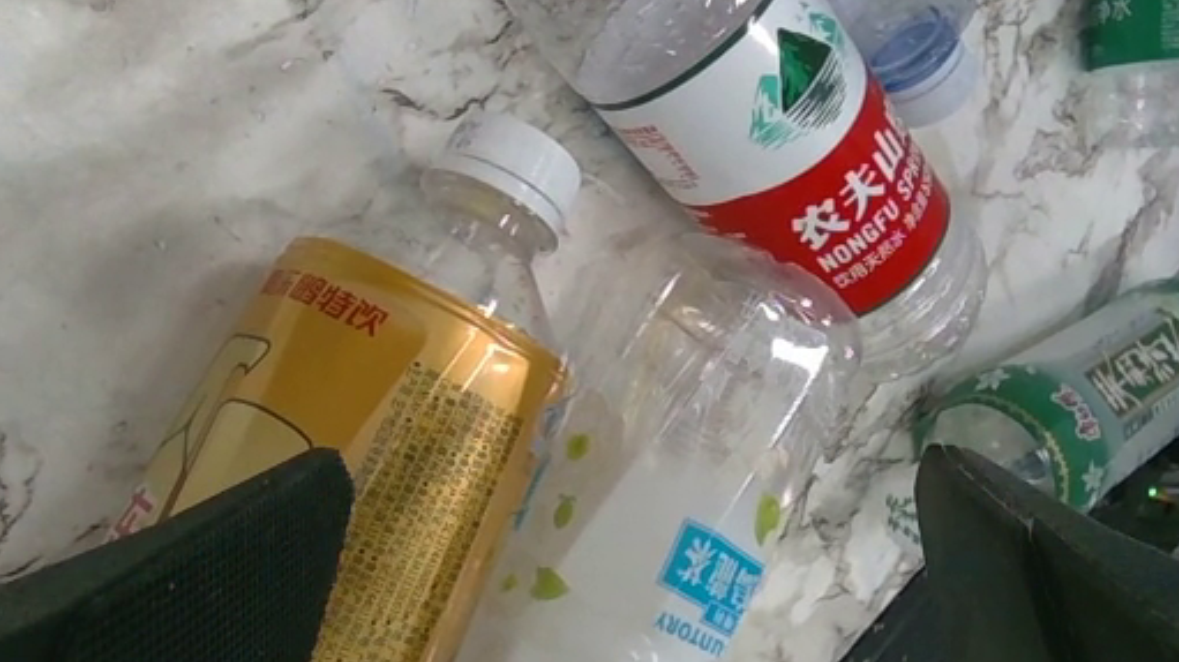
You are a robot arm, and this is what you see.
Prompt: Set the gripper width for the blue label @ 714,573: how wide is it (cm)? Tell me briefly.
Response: 1.7 centimeters or so.

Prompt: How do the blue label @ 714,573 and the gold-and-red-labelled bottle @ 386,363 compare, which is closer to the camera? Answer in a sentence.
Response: The gold-and-red-labelled bottle sits closer.

